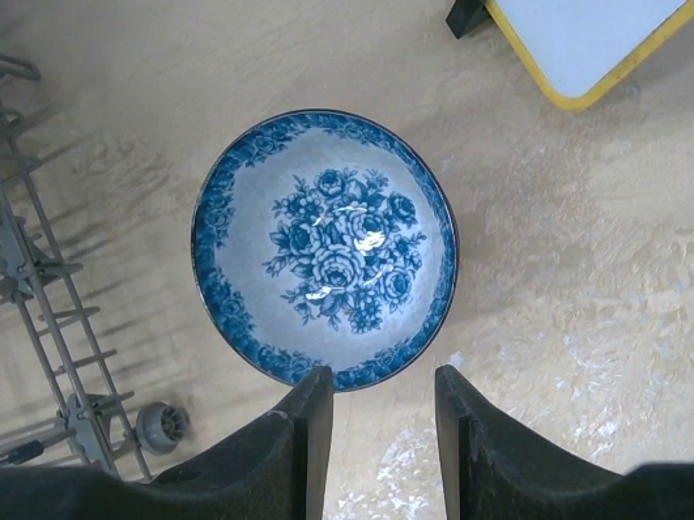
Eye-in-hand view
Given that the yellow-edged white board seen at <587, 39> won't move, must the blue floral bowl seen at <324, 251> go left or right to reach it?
right

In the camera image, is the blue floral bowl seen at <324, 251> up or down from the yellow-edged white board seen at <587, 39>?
down

